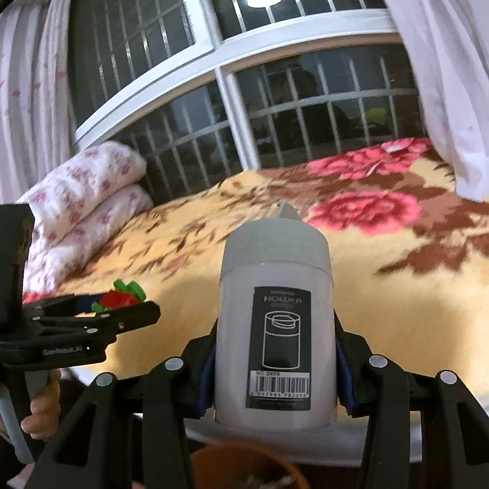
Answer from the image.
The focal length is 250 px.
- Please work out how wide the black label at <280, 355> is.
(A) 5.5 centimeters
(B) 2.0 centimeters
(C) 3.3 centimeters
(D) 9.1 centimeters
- (B) 2.0 centimeters
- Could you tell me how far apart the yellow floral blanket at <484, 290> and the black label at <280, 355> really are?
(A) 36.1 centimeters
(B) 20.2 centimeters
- (B) 20.2 centimeters
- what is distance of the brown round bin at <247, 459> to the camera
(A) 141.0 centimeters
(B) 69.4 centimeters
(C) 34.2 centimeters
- (C) 34.2 centimeters
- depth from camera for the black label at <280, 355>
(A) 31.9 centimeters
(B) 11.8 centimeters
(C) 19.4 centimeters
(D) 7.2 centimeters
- (D) 7.2 centimeters
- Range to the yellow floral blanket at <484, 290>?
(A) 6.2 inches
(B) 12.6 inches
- (A) 6.2 inches
